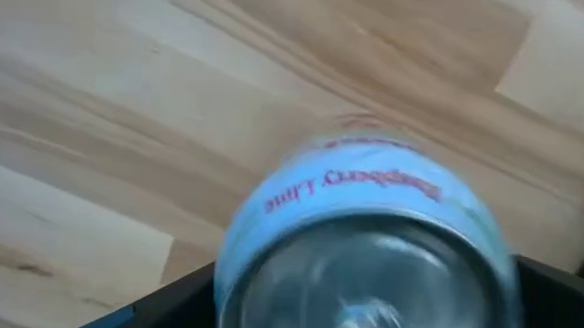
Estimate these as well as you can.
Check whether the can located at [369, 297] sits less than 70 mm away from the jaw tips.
Yes.
